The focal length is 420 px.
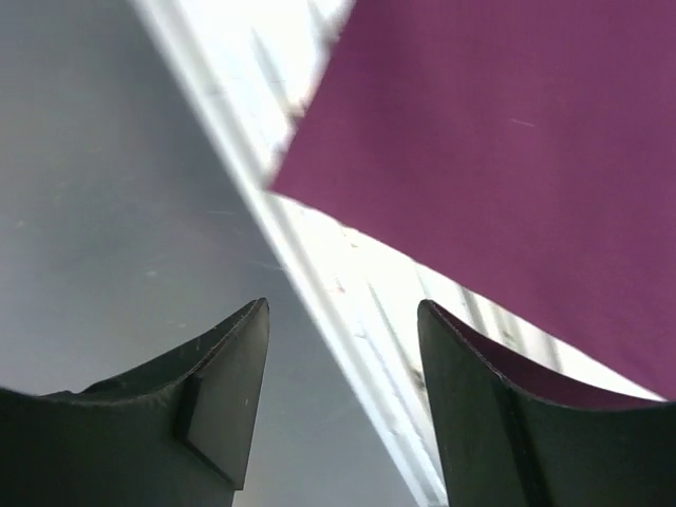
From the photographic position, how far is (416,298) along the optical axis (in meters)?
0.229

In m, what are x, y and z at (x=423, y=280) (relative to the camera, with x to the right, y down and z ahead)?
(0.041, 0.011, 0.223)

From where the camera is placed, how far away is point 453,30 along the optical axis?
16.2 cm

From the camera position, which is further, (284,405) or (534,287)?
(284,405)

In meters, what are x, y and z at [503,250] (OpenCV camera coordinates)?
(0.077, -0.005, 0.203)

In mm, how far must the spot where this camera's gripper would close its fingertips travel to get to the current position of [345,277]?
85

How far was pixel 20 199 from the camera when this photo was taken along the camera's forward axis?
0.264m

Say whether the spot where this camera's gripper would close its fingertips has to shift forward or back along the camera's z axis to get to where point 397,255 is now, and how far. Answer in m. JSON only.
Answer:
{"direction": "forward", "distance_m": 0.069}

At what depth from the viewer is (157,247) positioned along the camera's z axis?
0.841 ft

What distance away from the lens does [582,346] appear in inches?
8.66

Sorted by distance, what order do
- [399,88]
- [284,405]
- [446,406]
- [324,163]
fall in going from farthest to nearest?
[284,405]
[324,163]
[399,88]
[446,406]

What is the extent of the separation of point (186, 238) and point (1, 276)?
0.175 m

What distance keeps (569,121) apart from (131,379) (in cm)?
17.9

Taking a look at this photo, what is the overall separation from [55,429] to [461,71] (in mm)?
175

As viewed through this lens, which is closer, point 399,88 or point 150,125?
point 399,88

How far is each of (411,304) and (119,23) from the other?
0.201 meters

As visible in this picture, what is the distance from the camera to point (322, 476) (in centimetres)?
33.6

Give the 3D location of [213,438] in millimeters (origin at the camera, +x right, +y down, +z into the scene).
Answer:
(-29, 39, 90)

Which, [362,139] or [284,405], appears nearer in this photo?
[362,139]

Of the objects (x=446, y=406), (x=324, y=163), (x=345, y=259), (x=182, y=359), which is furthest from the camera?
(x=345, y=259)

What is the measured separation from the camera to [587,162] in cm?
17.5

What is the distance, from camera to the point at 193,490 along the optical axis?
3.10 inches

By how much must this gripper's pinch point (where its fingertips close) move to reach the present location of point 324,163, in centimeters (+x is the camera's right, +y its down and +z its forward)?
(-0.9, -6.5, 5.3)

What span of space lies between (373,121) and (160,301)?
0.189 m

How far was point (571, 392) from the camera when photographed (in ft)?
0.224

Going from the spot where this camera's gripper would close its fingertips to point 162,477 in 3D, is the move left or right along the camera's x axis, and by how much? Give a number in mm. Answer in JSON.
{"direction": "left", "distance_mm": 28}

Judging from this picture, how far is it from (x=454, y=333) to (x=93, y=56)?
0.714ft
